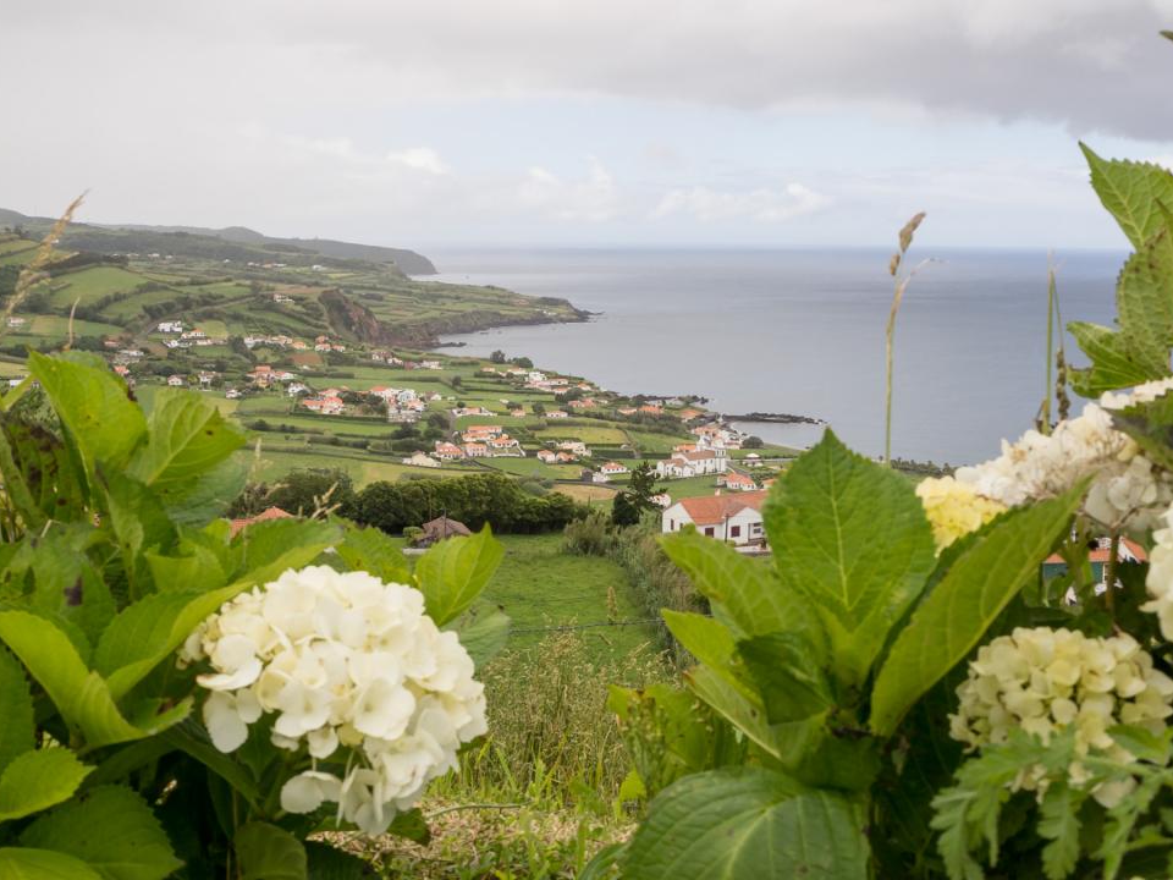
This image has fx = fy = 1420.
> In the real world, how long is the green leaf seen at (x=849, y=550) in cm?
14.6 cm
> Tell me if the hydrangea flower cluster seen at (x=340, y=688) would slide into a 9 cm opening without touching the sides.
No
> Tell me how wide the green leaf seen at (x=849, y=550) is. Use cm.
9.1 cm
